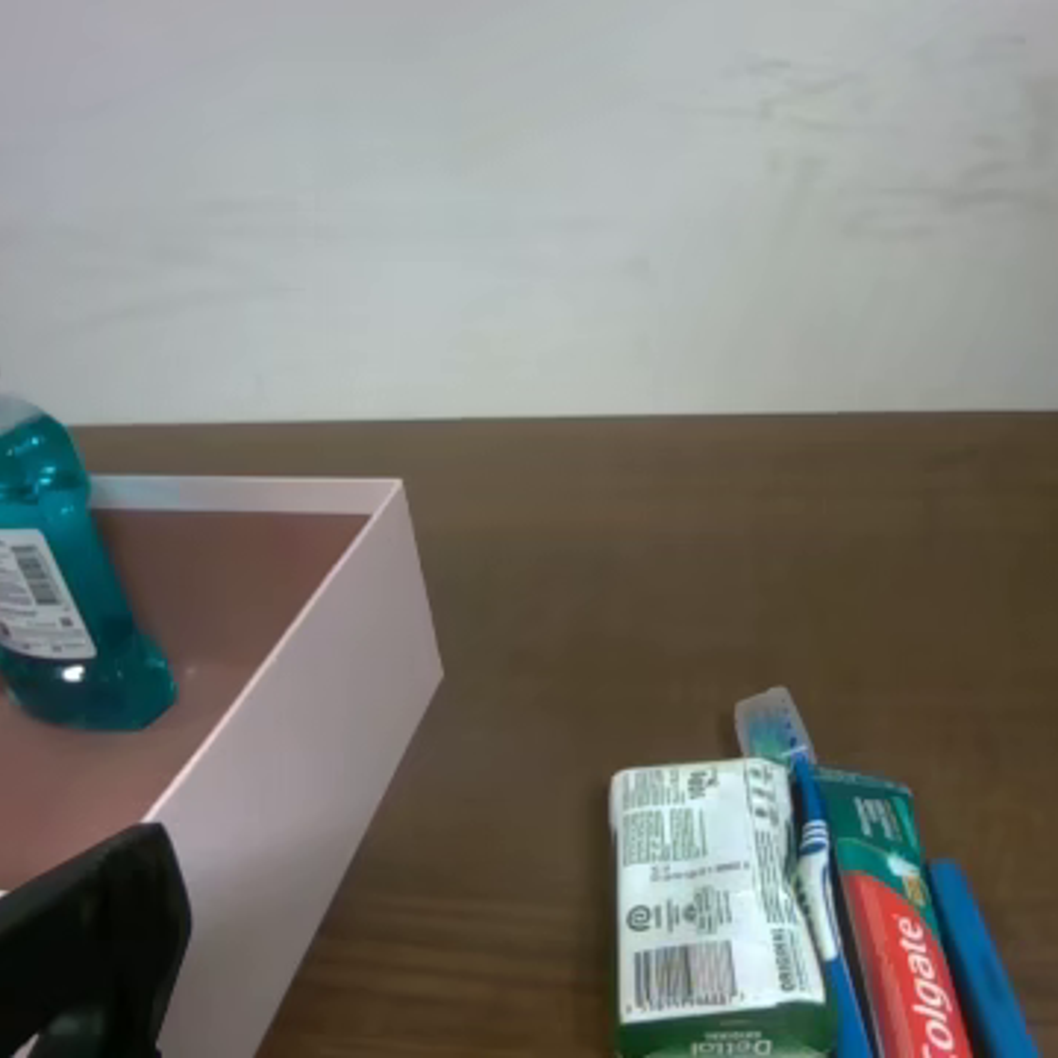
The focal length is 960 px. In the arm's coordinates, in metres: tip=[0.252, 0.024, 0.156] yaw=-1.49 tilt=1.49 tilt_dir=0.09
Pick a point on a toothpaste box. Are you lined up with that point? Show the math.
Toothpaste box: pixel (915, 1009)
Where the gripper would land, going straight down: below the image
Error right in the image ~ 0.061 m
Error up in the image ~ 0.085 m
Image right, in the arm's axes = (cos(yaw), sin(yaw)) = (cos(-1.49), sin(-1.49)) = (0.081, -0.997)
Image up, in the arm's axes = (-sin(yaw), cos(yaw)) = (0.997, 0.081)
Move = error right * image right + error up * image up = 0.061 * (0.081, -0.997) + 0.085 * (0.997, 0.081) = (0.090, -0.054) m
Target = tip + move = (0.252, 0.024) + (0.090, -0.054) = (0.342, -0.030) m
Length of the move = sqrt(0.090**2 + (-0.054)**2) = 0.105 m
Lined up (within 0.02 m)? 0.105 >= 0.02, so no
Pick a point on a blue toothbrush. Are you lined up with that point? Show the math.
Blue toothbrush: pixel (771, 730)
Where the gripper would land, going straight down: below the image
Error right in the image ~ 0.036 m
Error up in the image ~ 0.200 m
Image right, in the arm's axes = (cos(yaw), sin(yaw)) = (cos(-1.49), sin(-1.49)) = (0.081, -0.997)
Image up, in the arm's axes = (-sin(yaw), cos(yaw)) = (0.997, 0.081)
Move = error right * image right + error up * image up = 0.036 * (0.081, -0.997) + 0.200 * (0.997, 0.081) = (0.202, -0.020) m
Target = tip + move = (0.252, 0.024) + (0.202, -0.020) = (0.454, 0.004) m
Length of the move = sqrt(0.202**2 + (-0.020)**2) = 0.203 m
Lined up (within 0.02 m)? 0.203 >= 0.02, so no
